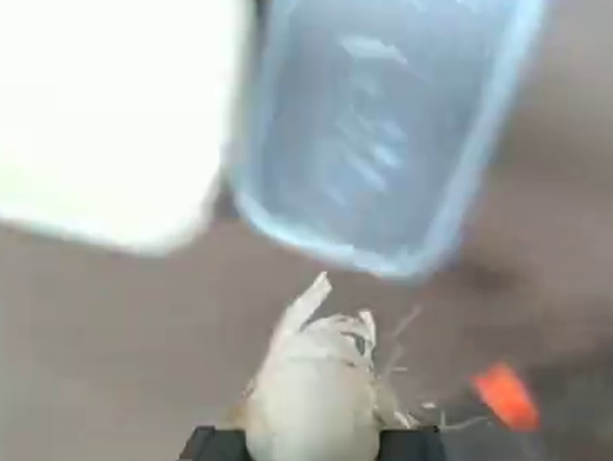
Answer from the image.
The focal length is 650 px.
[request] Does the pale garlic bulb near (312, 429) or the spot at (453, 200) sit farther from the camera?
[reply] the spot at (453, 200)
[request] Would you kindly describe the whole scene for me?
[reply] A dark gripper at the bottom edge holds a pale, papery bulb that looks like garlic above a brownish-grey surface. Beyond it are a translucent bluish container and a bright white one, both blurry. A small orange object sits at the lower right.
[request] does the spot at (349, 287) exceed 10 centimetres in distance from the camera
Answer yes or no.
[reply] yes
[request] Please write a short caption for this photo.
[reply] Gripper holding a pale bulb near plastic containers
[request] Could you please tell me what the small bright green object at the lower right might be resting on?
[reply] It's actually orange, on a brownish-grey surface.
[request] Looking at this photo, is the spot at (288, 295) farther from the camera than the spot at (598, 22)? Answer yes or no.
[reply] yes
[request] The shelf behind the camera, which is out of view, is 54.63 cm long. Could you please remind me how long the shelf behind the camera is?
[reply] The shelf behind the camera is 54.63 cm long.
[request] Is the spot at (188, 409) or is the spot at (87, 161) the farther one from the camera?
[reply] the spot at (188, 409)
